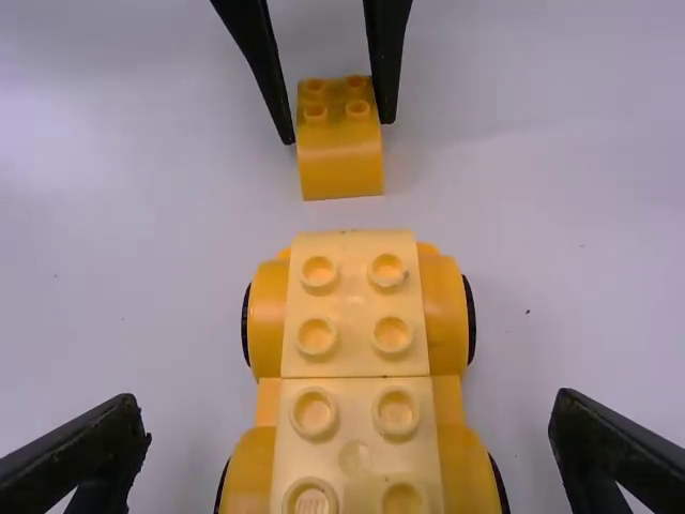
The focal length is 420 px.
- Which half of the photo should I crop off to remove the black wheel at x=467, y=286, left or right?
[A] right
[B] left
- [A] right
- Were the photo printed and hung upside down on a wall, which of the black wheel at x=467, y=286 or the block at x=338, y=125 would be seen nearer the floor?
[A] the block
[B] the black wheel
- [A] the block
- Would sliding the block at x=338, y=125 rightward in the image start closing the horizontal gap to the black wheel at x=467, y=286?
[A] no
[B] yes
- [B] yes
